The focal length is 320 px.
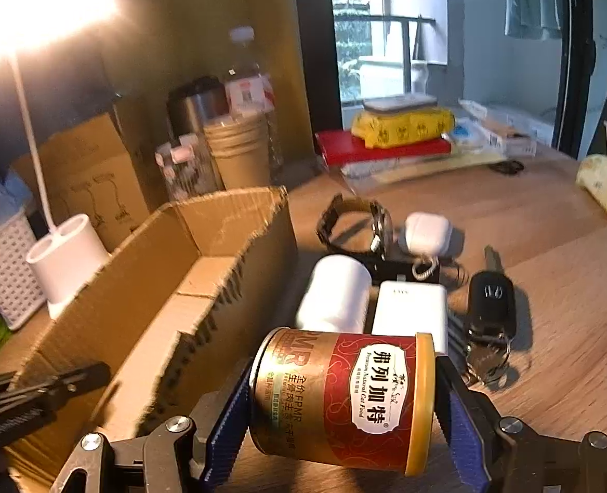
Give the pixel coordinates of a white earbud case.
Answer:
(426, 233)

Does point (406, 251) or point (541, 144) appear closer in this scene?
point (406, 251)

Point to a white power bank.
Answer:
(411, 311)

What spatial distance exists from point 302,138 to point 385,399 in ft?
1.486

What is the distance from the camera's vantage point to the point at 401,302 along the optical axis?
195mm

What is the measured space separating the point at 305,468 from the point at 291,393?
0.287 ft

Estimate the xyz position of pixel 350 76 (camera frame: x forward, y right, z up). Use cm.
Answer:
(241.8, 35.3, 144.9)

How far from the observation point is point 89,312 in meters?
0.199

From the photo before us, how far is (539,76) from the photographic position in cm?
156.5

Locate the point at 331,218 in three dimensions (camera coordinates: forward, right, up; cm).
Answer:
(29.9, 2.6, 2.6)

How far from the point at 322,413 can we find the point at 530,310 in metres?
0.197

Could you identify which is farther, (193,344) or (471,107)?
(471,107)

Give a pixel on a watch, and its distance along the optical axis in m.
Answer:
[359, 223], 0.331 m

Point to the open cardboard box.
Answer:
(167, 275)

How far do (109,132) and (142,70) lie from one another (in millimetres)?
155

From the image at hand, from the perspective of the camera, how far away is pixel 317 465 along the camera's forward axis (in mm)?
142

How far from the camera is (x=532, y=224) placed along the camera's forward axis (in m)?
0.279

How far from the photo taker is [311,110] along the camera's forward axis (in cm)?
56.0

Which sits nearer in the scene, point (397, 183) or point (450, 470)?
point (450, 470)

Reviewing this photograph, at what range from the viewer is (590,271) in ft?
0.679

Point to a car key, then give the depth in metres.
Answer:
(491, 301), 0.191 metres

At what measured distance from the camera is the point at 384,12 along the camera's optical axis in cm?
203.8

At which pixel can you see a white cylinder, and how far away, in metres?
(335, 295), 0.194 metres
